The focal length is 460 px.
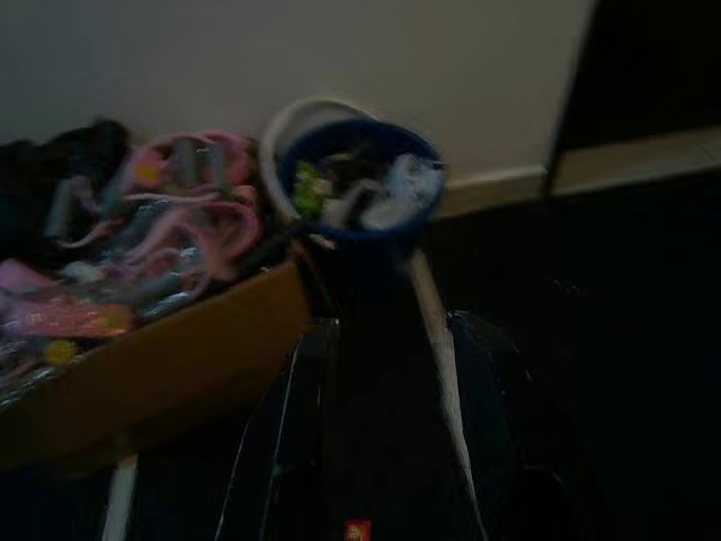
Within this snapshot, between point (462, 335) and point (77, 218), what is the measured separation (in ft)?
2.595

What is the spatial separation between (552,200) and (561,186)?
0.188 ft

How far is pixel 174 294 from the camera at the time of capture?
2.095 ft

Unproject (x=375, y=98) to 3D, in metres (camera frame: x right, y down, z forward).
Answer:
(0.027, -0.321, 0.883)

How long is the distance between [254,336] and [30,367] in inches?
11.37

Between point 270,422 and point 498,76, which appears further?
point 498,76

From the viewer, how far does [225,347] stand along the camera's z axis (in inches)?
27.81

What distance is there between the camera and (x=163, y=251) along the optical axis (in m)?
0.674

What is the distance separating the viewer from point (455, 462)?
77.0 cm

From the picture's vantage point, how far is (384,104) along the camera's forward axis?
2.935ft

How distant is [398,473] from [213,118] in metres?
0.719

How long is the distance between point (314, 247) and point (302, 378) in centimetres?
69.8

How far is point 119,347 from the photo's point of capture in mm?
597

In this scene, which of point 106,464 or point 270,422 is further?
point 106,464

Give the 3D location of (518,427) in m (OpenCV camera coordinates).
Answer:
(0.024, 0.025, 0.070)

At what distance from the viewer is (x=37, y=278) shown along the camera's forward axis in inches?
25.12

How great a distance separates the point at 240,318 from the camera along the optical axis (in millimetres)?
681

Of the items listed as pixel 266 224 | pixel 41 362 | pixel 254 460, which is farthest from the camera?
pixel 266 224

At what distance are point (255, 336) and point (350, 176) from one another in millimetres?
335

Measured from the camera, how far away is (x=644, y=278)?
949 millimetres

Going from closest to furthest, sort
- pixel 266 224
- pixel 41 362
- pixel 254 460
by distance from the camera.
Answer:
pixel 254 460, pixel 41 362, pixel 266 224

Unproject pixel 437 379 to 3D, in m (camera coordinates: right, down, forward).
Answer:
(0.144, 0.216, 0.866)

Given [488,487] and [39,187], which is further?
[39,187]
